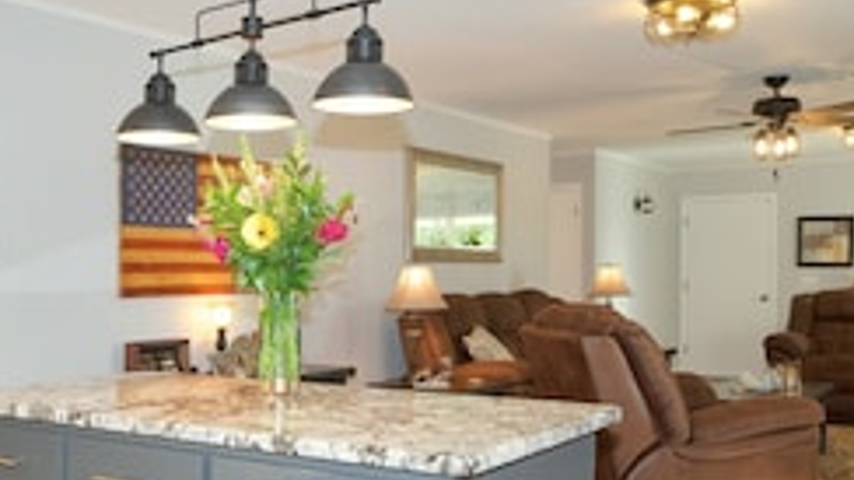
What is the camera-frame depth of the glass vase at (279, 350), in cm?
251.0
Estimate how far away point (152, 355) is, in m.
4.69
